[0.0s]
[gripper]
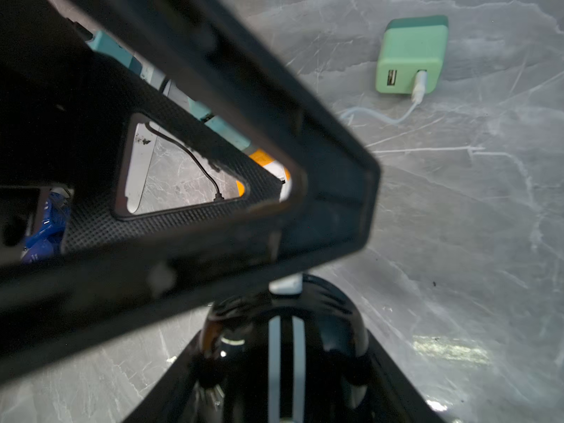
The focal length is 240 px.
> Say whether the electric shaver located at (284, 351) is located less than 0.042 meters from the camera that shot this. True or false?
false
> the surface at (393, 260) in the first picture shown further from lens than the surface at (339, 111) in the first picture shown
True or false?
false
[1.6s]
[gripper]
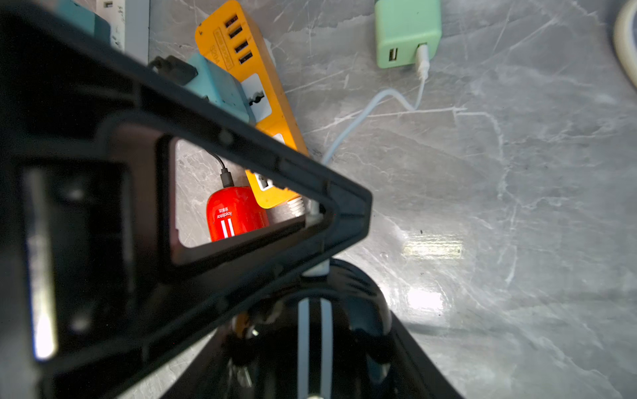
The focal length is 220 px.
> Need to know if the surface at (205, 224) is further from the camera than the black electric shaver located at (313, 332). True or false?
true
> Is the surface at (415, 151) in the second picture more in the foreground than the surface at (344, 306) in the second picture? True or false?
false
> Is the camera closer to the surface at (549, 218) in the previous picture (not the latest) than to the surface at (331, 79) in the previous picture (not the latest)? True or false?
true
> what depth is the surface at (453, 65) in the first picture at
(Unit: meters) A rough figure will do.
Measured from the camera, the surface at (453, 65) in the first picture is 0.18 meters away.
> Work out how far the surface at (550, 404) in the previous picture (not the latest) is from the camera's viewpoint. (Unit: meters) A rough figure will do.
The camera is separated from the surface at (550, 404) in the previous picture (not the latest) by 0.13 meters.
